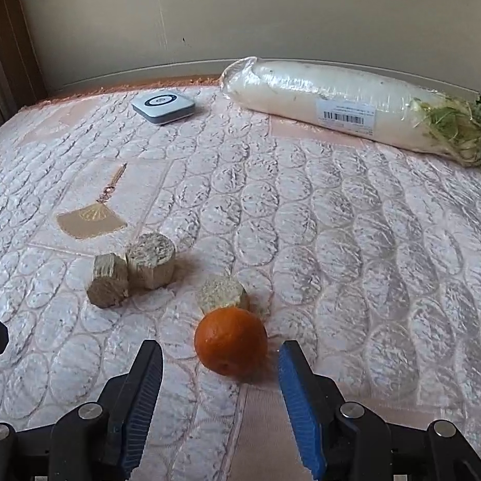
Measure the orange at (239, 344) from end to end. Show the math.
Real span ≈ 3.4 cm
Edge pixels: (196, 328), (266, 355)
Span in the image = √((266 − 196)² + (355 − 328)²) = 75 px
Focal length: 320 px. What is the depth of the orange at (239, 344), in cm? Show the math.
Depth = focal length × real span ÷ span in the image = 320 × 3.4 ÷ 75 = 14.5 cm
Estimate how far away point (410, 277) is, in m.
0.174
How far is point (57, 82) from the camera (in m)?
0.665
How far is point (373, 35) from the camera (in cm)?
45.0
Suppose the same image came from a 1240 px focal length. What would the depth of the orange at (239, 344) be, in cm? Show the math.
Depth = focal length × real span ÷ span in the image = 1240 × 3.4 ÷ 75 = 56.2 cm
